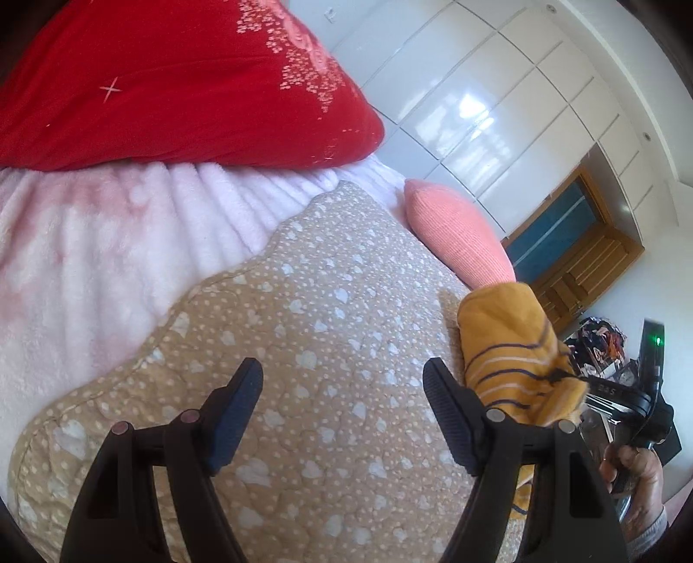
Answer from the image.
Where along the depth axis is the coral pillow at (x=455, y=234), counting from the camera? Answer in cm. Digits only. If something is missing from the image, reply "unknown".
54.8

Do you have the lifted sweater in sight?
Yes.

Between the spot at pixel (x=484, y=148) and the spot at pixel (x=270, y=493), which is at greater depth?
spot at pixel (x=484, y=148)

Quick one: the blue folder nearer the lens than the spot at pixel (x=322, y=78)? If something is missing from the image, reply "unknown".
unknown

